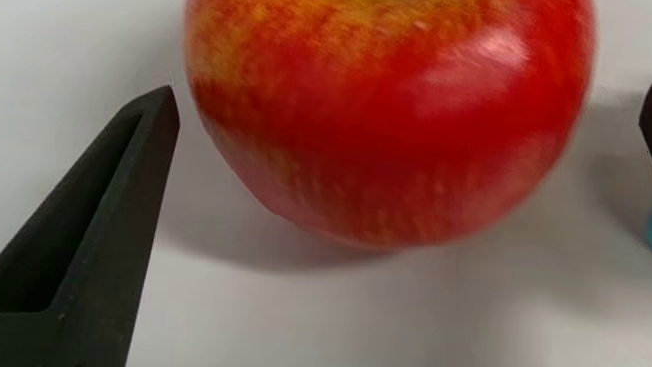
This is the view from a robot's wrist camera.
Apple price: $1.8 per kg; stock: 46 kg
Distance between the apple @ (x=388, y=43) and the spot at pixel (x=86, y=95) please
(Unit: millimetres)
125
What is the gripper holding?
Nothing yet
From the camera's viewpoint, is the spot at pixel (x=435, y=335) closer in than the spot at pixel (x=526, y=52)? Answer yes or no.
No
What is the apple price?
$1.8 per kg
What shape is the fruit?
The fruit is roundish.
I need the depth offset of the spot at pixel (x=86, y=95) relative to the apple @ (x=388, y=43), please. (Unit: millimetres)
96
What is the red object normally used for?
It is normally eaten as food.
